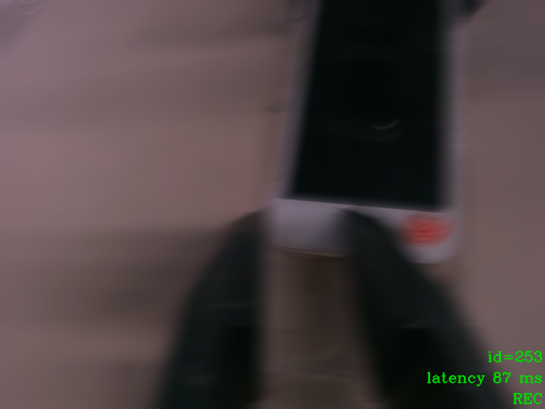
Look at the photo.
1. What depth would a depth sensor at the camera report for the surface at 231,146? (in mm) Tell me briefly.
Maybe 127 mm.
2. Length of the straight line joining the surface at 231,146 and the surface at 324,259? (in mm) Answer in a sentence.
I get 55 mm.
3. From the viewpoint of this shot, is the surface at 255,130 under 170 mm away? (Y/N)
Y
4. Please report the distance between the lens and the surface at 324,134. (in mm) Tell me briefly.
Close to 108 mm.
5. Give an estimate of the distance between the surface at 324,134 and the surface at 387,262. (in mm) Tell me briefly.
53 mm
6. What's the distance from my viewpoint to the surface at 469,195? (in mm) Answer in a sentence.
Its depth is about 106 mm.
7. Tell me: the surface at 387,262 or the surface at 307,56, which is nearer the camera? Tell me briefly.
The surface at 387,262, by the look of it.
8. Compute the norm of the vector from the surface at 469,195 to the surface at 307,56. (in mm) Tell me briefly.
74 mm
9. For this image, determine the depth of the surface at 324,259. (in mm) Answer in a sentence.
It's roughly 105 mm from the lens.
